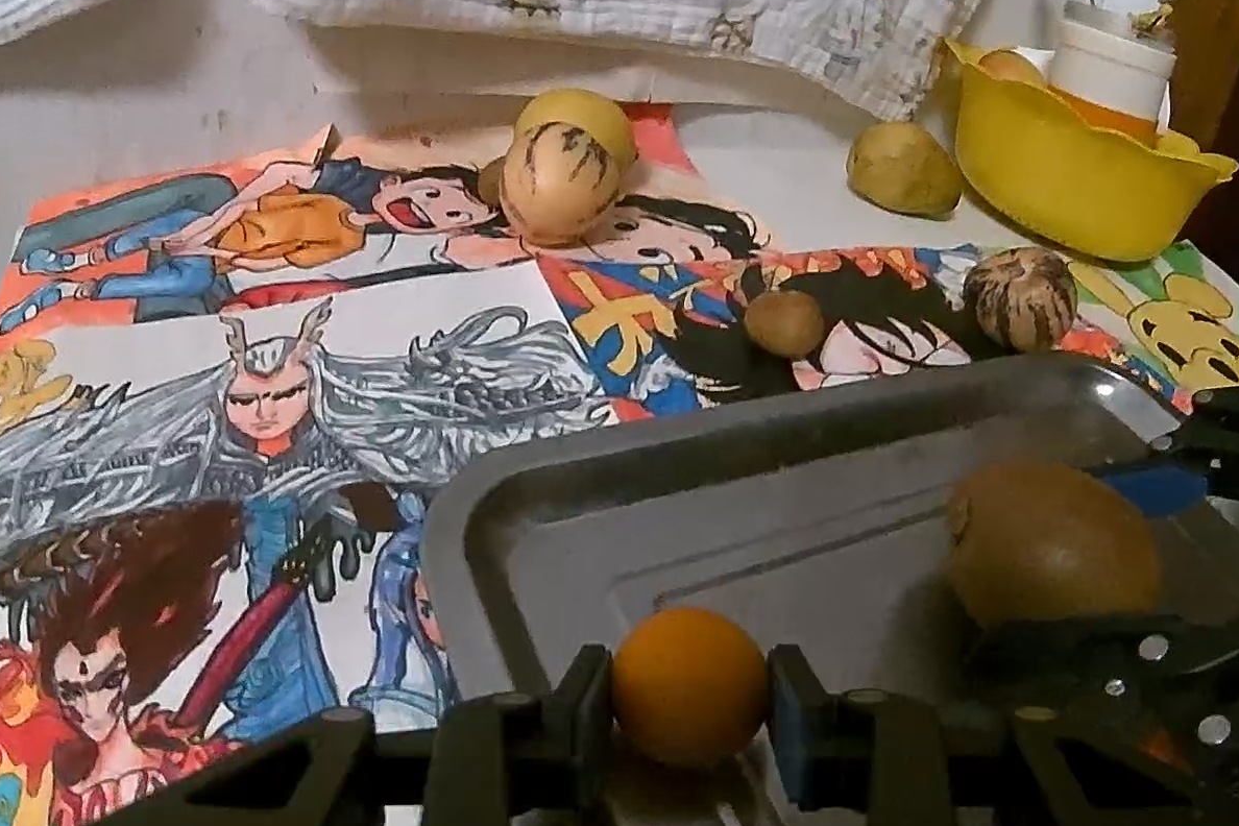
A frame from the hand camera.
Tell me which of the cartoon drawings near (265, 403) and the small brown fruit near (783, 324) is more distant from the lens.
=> The small brown fruit.
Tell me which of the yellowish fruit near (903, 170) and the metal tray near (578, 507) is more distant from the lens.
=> The yellowish fruit.
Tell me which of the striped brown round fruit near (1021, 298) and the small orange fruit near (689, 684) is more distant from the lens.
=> The striped brown round fruit.
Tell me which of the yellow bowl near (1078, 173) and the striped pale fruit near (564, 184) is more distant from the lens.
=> The yellow bowl.
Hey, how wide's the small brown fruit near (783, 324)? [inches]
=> 1.2 in.
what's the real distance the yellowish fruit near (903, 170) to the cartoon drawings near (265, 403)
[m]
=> 0.359 m.
